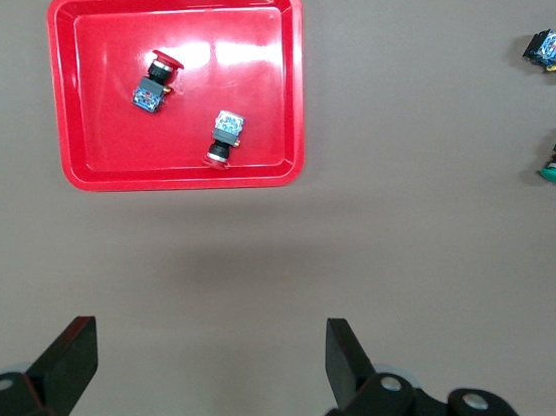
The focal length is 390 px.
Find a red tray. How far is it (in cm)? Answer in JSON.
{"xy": [232, 33], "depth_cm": 53.0}
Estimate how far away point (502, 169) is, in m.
0.55
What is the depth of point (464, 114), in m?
0.54
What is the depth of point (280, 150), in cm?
55.4
